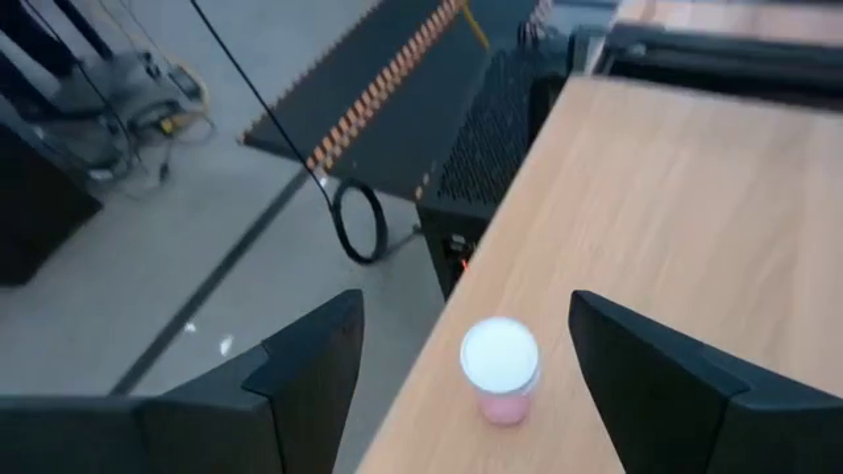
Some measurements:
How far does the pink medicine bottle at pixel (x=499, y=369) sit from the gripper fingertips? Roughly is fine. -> Around 44mm, I'd say.
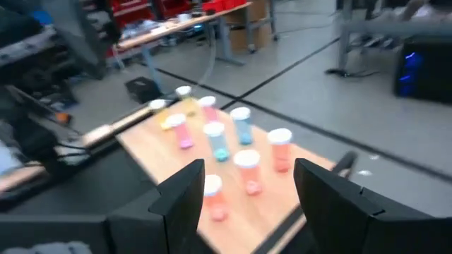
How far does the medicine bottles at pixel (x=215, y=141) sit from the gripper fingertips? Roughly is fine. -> Around 237mm, I'd say.
